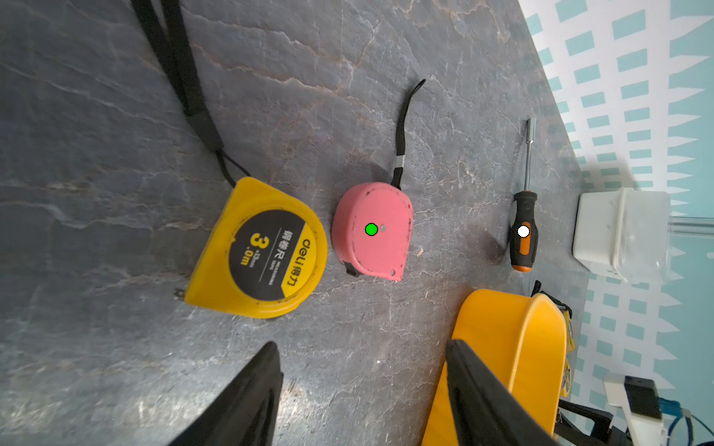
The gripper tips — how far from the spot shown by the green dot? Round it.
About 8 cm.
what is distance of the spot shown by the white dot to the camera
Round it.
Estimated at 31 cm.
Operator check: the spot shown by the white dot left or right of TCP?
Pretty sure it's right.
